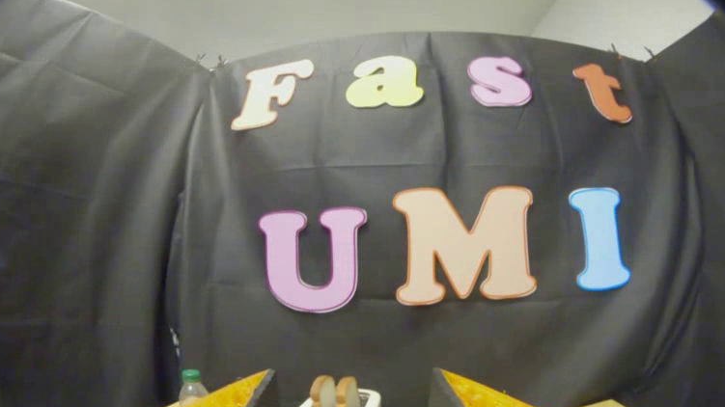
When the point at (216, 83) and the point at (608, 183) are compared by camera distance, the farther is the point at (216, 83).
Of the point at (95, 304) and the point at (152, 293), the one with the larger depth is the point at (152, 293).
Measured from the camera, the point at (537, 157) is 75.4 centimetres away.
The direct distance between the point at (238, 39) and the point at (95, 304) works out to 140.9 centimetres.
The point at (251, 269) has a depth from the camera of 82.2 centimetres.
Looking through the camera, the point at (238, 39) is about 126.0 centimetres away.
The direct distance between the point at (152, 293) and the point at (537, 157) works out to 118.3 centimetres.
